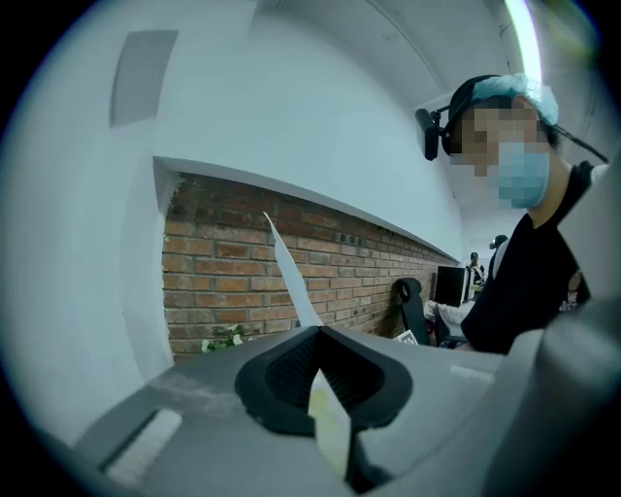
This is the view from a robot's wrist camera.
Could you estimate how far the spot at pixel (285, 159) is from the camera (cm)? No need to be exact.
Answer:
Maybe 40 centimeters.
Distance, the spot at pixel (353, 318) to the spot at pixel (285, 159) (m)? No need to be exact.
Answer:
Around 0.84 meters, point to point.
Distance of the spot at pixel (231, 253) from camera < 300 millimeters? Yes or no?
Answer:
No.
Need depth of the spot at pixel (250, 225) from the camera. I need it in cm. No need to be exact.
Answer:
Around 50 centimeters.
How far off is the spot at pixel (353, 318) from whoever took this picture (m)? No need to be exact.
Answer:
0.79 meters or so.
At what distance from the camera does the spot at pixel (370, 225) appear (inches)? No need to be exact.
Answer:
I'd say 33 inches.
